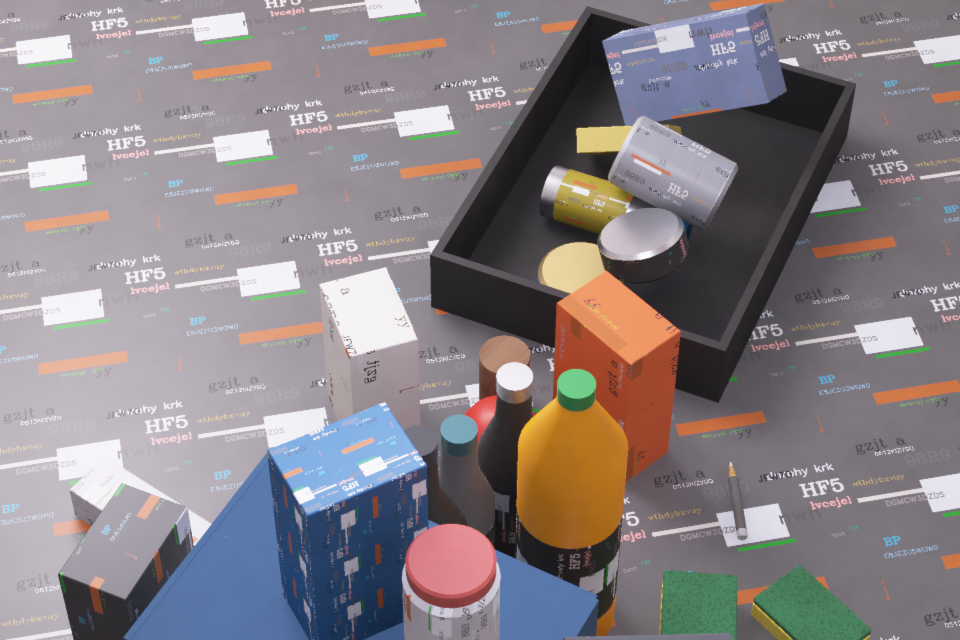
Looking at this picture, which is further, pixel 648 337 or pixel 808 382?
pixel 808 382

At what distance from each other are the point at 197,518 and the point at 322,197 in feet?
1.47

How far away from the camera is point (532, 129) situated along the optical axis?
229.6cm

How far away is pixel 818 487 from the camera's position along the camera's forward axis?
80.38 inches

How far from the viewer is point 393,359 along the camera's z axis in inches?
77.19

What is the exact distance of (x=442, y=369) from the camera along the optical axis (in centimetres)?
213.5

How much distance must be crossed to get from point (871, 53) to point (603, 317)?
2.143ft

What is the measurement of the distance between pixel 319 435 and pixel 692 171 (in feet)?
2.51

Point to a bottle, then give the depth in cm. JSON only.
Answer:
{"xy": [573, 492], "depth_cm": 174.8}

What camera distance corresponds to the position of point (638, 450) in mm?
2023

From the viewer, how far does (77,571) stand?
1764 mm

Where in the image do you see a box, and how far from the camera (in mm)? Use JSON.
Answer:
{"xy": [622, 361], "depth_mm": 1923}

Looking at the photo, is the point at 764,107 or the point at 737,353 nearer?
the point at 737,353

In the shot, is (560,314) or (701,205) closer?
(560,314)

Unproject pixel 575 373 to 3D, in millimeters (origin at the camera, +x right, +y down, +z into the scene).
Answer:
(74, 41, 1724)

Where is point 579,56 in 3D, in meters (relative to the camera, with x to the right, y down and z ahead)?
(0.106, -0.282, 2.377)

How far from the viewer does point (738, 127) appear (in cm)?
235.6

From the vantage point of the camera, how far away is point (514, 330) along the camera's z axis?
7.085 feet

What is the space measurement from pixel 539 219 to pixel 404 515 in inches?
31.75
